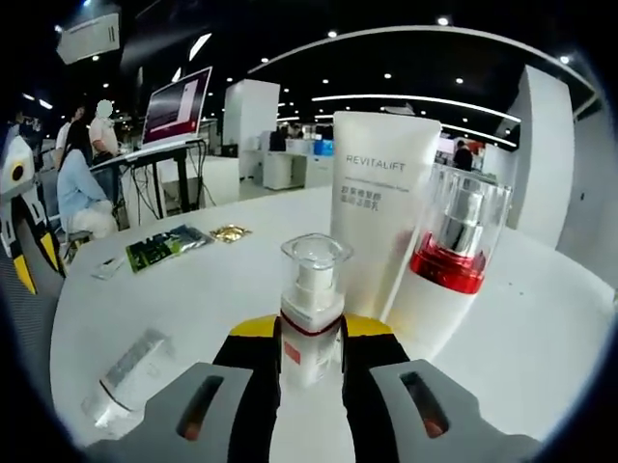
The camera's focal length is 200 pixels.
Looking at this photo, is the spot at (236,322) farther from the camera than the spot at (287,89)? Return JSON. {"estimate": false}
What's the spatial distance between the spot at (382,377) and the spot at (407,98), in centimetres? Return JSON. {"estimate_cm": 563}
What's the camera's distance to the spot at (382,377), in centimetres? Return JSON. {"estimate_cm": 5}
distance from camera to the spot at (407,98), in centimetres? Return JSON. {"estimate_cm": 393}
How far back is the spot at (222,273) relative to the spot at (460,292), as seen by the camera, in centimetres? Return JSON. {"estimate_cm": 19}
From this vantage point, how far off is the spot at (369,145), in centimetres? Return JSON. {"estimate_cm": 9}
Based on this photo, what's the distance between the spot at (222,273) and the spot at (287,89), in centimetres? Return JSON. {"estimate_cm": 576}
